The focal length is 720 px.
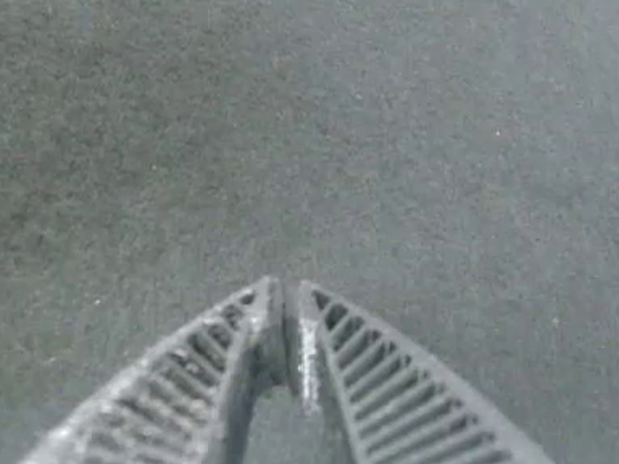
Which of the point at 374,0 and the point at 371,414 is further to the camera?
the point at 374,0

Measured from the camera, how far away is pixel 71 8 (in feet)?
0.722

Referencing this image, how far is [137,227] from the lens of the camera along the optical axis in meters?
0.194

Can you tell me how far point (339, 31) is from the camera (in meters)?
0.249

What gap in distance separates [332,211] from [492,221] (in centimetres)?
5.5

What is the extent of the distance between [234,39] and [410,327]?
107 millimetres

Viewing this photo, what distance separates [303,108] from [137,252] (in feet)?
0.235

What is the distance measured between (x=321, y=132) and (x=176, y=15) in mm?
59

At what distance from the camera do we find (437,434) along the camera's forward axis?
0.325 ft

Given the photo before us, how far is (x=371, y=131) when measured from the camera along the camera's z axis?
0.764 feet

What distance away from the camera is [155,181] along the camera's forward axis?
0.201m

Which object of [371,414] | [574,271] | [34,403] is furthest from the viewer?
[574,271]

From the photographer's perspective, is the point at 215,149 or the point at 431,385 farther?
the point at 215,149

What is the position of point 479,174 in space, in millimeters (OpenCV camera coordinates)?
(57, -19, 238)

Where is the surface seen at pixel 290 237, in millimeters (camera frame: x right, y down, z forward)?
(-5, 2, 206)

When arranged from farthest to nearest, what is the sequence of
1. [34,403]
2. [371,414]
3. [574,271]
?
1. [574,271]
2. [34,403]
3. [371,414]

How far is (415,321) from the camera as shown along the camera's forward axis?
206 mm

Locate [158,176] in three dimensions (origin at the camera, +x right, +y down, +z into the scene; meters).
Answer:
(-0.041, -0.015, 0.202)

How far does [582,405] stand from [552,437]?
0.015 meters

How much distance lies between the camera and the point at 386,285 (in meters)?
0.208

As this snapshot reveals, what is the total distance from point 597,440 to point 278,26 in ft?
0.532

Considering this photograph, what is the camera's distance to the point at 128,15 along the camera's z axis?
22.5 cm

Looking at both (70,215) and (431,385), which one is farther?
(70,215)
